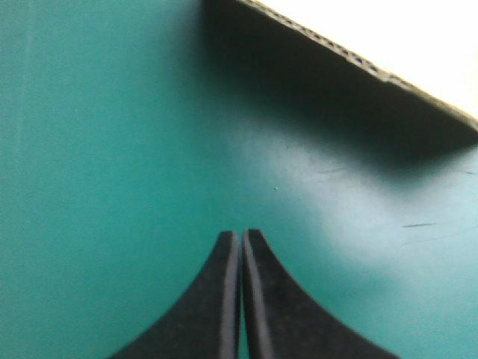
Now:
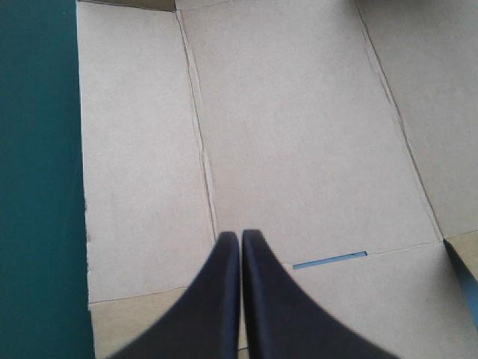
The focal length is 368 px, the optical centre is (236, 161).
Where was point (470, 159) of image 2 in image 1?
out of view
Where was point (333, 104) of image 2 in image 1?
out of view
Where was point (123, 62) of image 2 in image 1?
out of view
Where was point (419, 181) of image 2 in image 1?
out of view
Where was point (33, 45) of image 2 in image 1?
out of view
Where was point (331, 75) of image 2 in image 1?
out of view
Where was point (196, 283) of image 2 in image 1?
on the gripper
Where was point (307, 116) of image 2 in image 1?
out of view
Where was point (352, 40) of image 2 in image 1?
out of view
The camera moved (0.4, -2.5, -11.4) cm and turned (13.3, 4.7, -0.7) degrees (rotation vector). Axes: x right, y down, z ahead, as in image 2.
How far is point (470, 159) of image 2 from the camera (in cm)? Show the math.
In image 1: out of view, so can't triangulate
Estimated depth ~ 29.8 cm
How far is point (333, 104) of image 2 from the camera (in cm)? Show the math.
In image 1: out of view, so can't triangulate
Estimated depth ~ 32.4 cm
